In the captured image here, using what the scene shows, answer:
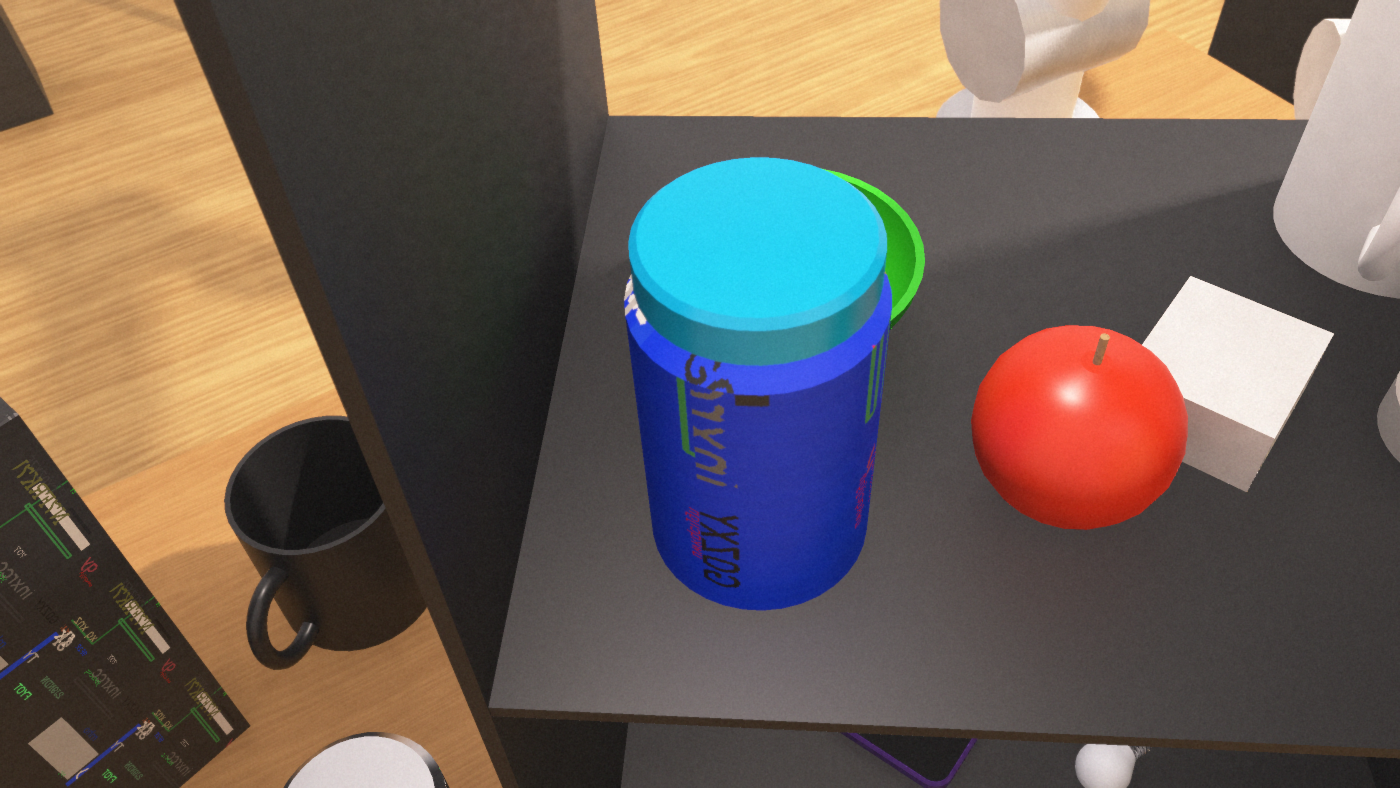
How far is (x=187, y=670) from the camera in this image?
0.570 metres

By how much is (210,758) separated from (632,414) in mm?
375

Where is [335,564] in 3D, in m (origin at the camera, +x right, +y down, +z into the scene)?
(-0.187, 0.087, 0.596)

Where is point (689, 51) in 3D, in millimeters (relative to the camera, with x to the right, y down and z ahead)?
(-20, -646, 2196)

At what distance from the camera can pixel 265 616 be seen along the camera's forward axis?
1.923ft

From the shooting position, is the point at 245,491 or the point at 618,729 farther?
the point at 245,491

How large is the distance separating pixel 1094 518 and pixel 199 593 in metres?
0.549

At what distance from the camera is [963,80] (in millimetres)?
850

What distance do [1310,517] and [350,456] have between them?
0.497 metres

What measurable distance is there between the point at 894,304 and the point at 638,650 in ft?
0.487

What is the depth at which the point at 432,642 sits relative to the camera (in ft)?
2.162

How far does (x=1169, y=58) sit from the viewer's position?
39.59 inches

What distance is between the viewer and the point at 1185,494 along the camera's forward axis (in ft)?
1.180

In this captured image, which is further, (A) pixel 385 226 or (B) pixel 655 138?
(B) pixel 655 138

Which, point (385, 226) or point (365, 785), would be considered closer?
point (385, 226)

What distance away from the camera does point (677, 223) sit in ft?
0.892

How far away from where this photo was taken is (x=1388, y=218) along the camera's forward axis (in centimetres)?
35.5
